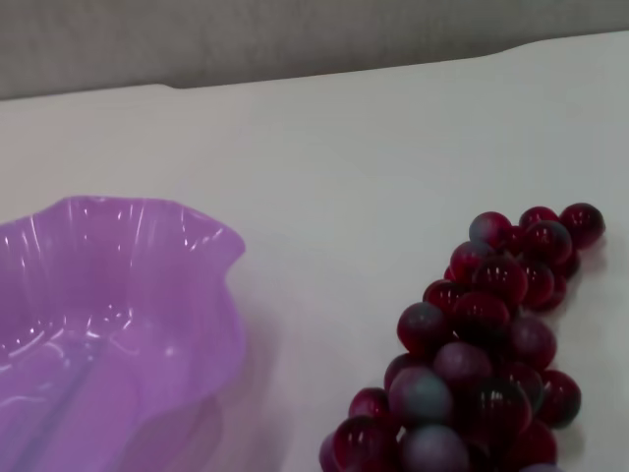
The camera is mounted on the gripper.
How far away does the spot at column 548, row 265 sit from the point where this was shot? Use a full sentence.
Relative to the camera, the spot at column 548, row 265 sits at a depth of 0.248 metres.
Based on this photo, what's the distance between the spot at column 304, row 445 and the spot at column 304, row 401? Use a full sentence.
The straight-line distance between the spot at column 304, row 445 and the spot at column 304, row 401 is 0.022 metres.
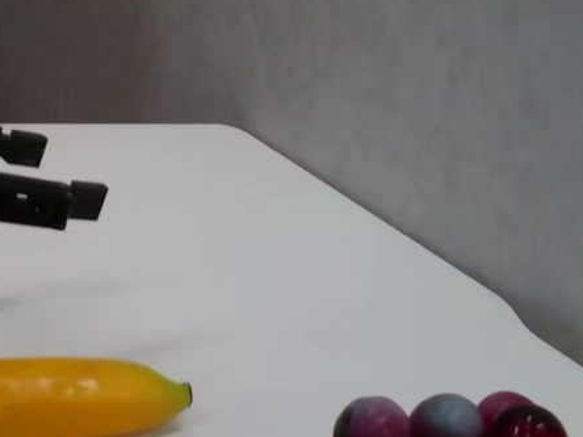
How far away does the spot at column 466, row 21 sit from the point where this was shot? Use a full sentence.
Relative to the camera, the spot at column 466, row 21 sits at a depth of 0.670 metres.
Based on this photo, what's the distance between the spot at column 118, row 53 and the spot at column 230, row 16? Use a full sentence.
The straight-line distance between the spot at column 118, row 53 and the spot at column 230, row 16 is 0.248 metres.
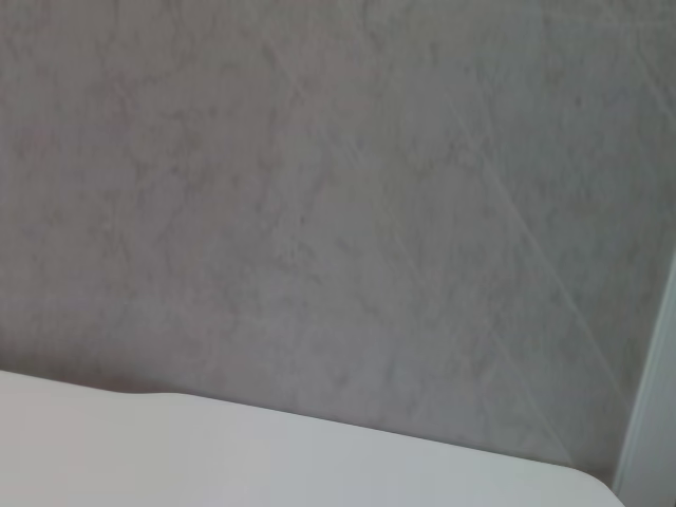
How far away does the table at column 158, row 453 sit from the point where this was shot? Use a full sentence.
Relative to the camera, the table at column 158, row 453 sits at a depth of 0.485 metres.
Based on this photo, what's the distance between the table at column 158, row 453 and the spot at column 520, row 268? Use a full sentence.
The straight-line distance between the table at column 158, row 453 and the spot at column 520, row 268 is 0.341 metres.
